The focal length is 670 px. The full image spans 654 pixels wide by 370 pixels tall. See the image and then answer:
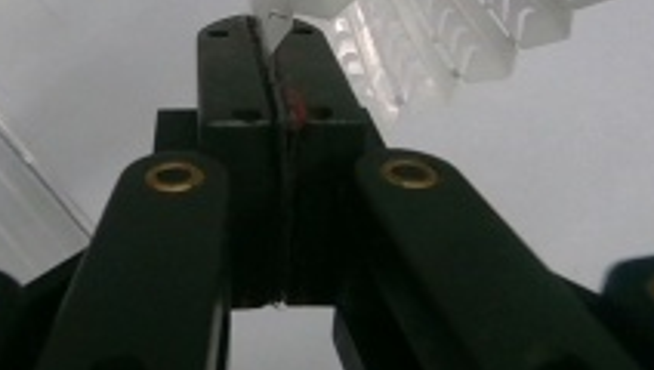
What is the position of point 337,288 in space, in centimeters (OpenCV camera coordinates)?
(0.1, 1.4, 9.4)

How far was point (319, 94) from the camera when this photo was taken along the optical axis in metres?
0.094

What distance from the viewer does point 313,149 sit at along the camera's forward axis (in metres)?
0.088

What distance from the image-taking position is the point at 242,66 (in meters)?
0.102

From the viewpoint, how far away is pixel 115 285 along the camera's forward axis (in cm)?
6.2

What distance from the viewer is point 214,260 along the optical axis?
66 mm

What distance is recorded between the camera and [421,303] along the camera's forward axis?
0.067 meters

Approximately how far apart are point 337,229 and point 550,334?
3.4cm

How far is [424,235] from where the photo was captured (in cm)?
7.2

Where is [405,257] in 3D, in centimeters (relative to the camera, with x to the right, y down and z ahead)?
(0.7, 0.7, 6.9)

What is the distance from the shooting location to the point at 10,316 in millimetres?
59

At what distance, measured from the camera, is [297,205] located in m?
0.090

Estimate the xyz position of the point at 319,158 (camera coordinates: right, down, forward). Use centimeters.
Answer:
(-0.1, -0.4, 8.8)
